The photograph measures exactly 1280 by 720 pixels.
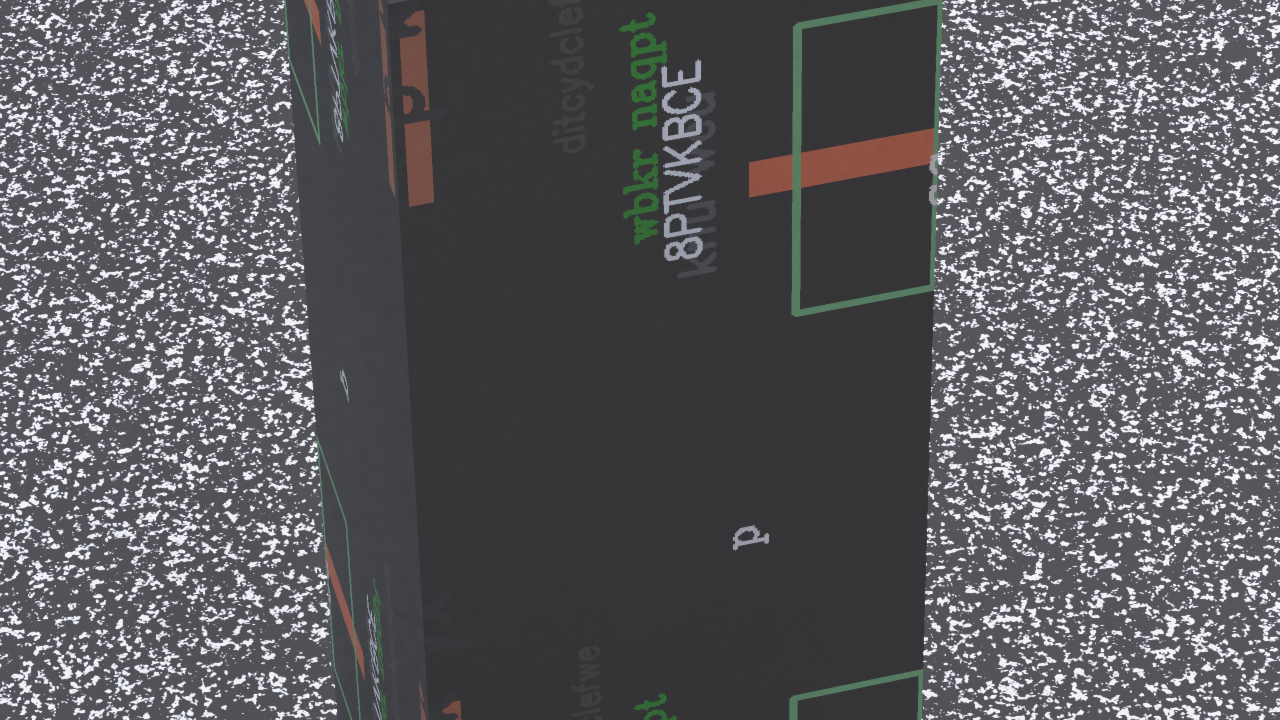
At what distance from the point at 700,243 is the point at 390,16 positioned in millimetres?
60

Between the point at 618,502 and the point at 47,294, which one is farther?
the point at 47,294

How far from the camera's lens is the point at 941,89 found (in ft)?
3.169

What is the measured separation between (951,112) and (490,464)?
0.906ft

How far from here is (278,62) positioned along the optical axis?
97.5 cm

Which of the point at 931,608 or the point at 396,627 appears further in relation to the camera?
the point at 931,608

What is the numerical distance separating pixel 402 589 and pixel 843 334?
75 millimetres

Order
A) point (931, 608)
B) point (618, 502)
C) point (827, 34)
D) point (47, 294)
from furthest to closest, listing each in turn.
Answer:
point (47, 294), point (931, 608), point (618, 502), point (827, 34)

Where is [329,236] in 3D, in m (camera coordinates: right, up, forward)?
(-0.043, 0.017, 0.736)

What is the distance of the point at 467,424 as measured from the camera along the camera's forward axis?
0.696 meters

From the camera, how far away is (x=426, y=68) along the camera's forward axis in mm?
656

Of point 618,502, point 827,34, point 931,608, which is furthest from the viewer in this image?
point 931,608

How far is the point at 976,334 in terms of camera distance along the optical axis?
0.914 metres

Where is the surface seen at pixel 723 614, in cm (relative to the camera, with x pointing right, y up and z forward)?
(1.2, -3.5, 73.2)

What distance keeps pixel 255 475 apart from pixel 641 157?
0.229 m

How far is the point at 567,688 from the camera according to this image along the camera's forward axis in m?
0.733

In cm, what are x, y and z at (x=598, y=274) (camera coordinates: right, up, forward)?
(-0.5, 1.1, 68.6)

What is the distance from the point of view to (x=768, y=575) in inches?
28.72

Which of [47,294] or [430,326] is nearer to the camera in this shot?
[430,326]

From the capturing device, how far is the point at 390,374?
70.4 centimetres

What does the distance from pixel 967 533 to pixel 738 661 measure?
0.472 feet

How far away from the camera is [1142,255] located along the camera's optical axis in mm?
929

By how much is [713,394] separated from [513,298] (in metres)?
0.036
